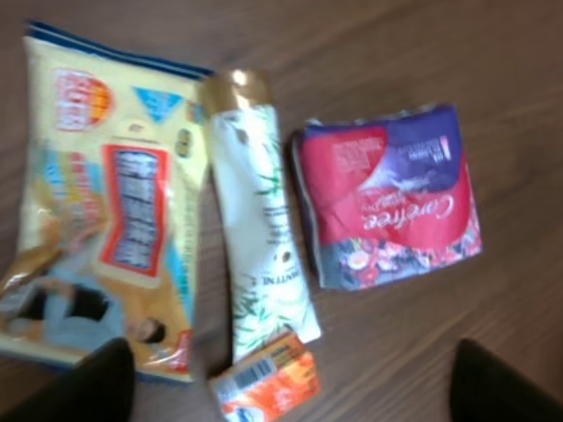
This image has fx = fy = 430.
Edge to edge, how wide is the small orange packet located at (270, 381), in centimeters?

Somewhere near 4.9 cm.

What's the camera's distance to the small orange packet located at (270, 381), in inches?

I'd say 11.8 in.

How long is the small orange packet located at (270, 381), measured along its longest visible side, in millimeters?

That's around 73 mm.

